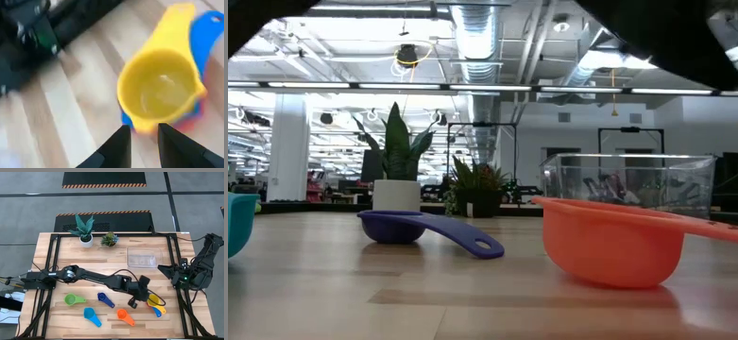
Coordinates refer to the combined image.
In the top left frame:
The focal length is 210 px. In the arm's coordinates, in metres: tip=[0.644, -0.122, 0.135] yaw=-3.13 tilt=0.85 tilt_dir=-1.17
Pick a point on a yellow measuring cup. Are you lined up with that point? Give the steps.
Yellow measuring cup: pixel (161, 96)
Going straight down, the gripper lands at: (182, 161)
Gap right in the image ~ -0.014 m
Gap up in the image ~ 0.072 m
Image right, in the arm's axes = (cos(yaw), sin(yaw)) = (cos(-3.13), sin(-3.13)) = (-1.000, -0.012)
Image up, in the arm's axes = (-sin(yaw), cos(yaw)) = (0.012, -1.000)
Move = gap right * image right + gap up * image up = -0.014 * (-1.000, -0.012) + 0.072 * (0.012, -1.000) = (0.015, -0.072) m
New position = tip + move = (0.644, -0.122) + (0.015, -0.072) = (0.659, -0.194) m
Distance to move = sqrt(0.015**2 + (-0.072)**2) = 0.074 m
Lined up (within 0.02 m)? 0.074 >= 0.02, so no
